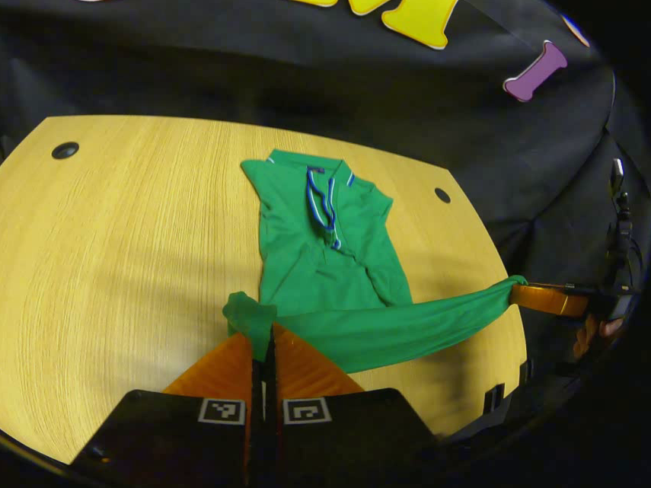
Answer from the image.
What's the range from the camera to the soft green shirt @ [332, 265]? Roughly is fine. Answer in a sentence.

From where the picture was taken, the soft green shirt @ [332, 265] is about 31 centimetres away.

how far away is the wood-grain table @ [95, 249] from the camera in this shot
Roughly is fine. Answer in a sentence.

The distance from the camera to the wood-grain table @ [95, 249] comes out to 19 centimetres.

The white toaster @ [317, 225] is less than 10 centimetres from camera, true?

This image doesn't seem to have a white toaster in it.

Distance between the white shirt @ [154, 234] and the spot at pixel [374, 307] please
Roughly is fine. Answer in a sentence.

I can't spot any white shirt.

